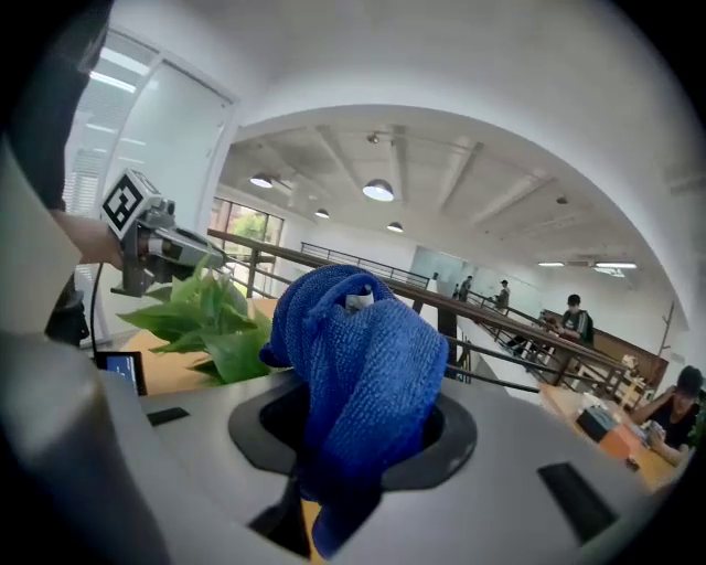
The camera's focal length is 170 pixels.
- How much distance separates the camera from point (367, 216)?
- Point (367, 216) sits about 6.52 meters away.
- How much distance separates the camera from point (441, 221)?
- Point (441, 221) sits about 5.80 meters away.
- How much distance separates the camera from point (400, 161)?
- Point (400, 161) sits about 3.53 meters away.
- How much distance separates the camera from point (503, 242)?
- Point (503, 242) sits about 5.17 meters away.
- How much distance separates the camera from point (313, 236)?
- Point (313, 236) sits about 7.33 meters away.
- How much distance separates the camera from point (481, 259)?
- Point (481, 259) sits about 5.59 meters away.
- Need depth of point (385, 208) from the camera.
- Somewhere near 6.23 meters.
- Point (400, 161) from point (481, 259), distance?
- Estimated: 4.81 meters.
